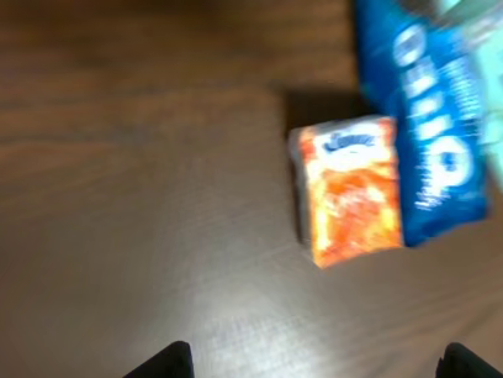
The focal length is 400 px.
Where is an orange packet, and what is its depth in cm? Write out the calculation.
Location: (342, 150)
Edge pixels: (341, 121), (358, 255)
Size in the image = √((358 − 341)² + (255 − 121)²) = 135 px
True size ≈ 7.0 cm
Distance = focal length × true size / size in the image = 400 × 7.0 / 135 = 20.7 cm
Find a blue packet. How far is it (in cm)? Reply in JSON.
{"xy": [416, 66], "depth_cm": 19.9}
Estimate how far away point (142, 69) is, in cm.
18.8
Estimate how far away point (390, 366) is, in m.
0.28
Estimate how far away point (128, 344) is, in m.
0.22
